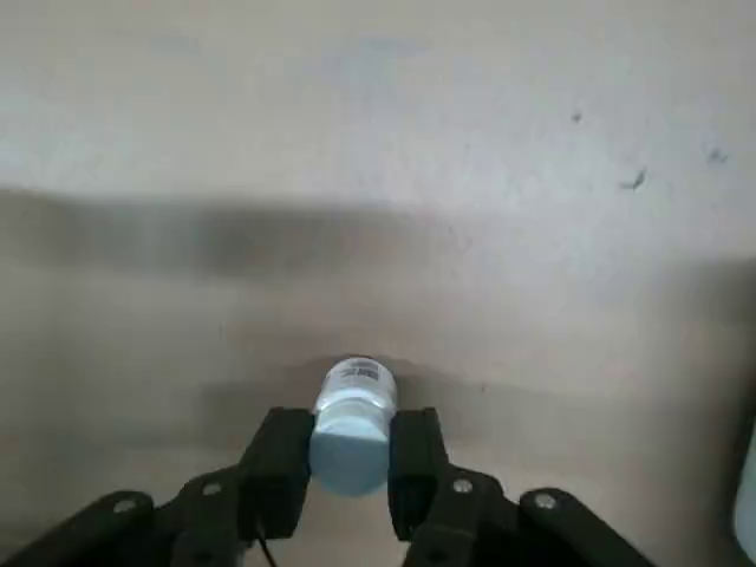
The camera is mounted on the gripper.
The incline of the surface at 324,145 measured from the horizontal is 0 degrees.
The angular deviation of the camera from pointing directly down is 9 degrees.
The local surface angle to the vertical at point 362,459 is 85 degrees.
